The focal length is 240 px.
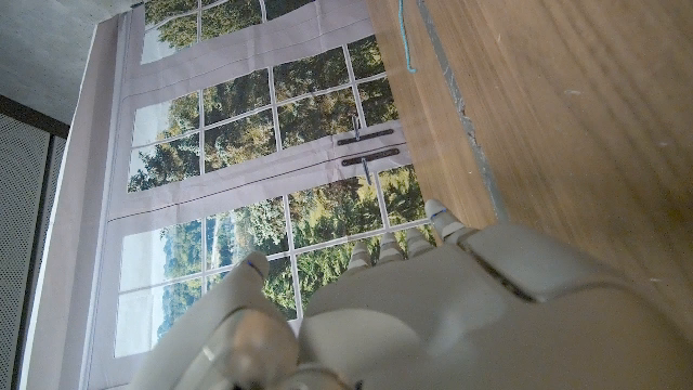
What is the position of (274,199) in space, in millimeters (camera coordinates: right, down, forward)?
(-147, -3, 531)

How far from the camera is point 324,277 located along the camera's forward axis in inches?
18.77

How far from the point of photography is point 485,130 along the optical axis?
20.4 cm

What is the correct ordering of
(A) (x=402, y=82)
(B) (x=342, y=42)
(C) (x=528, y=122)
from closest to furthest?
(C) (x=528, y=122) → (A) (x=402, y=82) → (B) (x=342, y=42)

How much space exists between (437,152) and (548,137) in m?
0.196

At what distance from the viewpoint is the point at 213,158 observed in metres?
0.588

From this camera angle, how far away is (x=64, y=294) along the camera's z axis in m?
0.553

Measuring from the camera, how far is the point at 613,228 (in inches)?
4.50

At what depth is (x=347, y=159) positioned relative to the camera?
0.526 metres

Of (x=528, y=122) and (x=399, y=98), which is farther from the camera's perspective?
(x=399, y=98)

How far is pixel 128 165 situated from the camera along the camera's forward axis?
62.5cm

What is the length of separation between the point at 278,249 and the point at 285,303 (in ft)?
0.325

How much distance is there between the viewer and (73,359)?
50.9cm

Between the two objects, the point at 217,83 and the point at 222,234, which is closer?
the point at 222,234

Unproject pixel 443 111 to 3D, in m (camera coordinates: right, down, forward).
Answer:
(0.120, -0.098, 0.284)

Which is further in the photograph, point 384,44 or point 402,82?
point 384,44

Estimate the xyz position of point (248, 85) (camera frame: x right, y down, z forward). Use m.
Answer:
(-0.241, -0.277, 0.627)

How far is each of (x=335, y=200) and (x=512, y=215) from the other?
13.77 inches

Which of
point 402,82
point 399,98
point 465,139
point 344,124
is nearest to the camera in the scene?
point 465,139

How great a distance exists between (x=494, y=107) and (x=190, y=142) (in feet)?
2.181

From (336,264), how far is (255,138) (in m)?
0.339

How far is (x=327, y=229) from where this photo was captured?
49.7 centimetres

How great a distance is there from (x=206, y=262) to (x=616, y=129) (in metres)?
0.605
